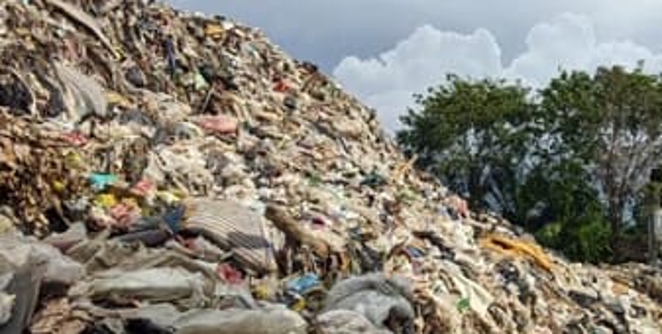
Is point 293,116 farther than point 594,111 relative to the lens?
No

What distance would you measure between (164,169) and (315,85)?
249 inches

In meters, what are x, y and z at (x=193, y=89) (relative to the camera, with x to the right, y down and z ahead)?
(-1.61, -0.93, 12.52)

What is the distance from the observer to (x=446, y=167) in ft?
91.3

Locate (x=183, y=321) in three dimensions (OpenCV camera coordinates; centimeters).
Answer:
(-69, 73, 503)

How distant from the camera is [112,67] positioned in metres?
11.4

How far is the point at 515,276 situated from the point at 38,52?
5.32 meters

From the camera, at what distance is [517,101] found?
27.3 m

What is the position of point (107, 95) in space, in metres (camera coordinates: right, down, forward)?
(-2.22, -0.72, 10.69)

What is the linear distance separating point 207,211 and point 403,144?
839 inches

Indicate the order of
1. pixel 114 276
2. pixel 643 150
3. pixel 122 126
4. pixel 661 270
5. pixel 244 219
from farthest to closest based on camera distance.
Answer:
pixel 643 150
pixel 661 270
pixel 122 126
pixel 244 219
pixel 114 276

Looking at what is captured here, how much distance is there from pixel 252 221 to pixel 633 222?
1876 cm

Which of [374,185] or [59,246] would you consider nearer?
[59,246]

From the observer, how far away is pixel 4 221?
6.92 m

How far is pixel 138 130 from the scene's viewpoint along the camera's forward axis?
9831 mm

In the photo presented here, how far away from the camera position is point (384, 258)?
30.5ft

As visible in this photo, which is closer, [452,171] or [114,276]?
[114,276]

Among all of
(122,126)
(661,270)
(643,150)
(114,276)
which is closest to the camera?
(114,276)

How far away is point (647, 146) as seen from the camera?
24.9 meters

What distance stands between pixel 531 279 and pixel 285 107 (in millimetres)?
4410

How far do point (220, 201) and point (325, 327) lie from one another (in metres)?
2.31

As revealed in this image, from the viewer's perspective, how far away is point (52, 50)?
418 inches

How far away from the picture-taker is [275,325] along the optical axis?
5.03m
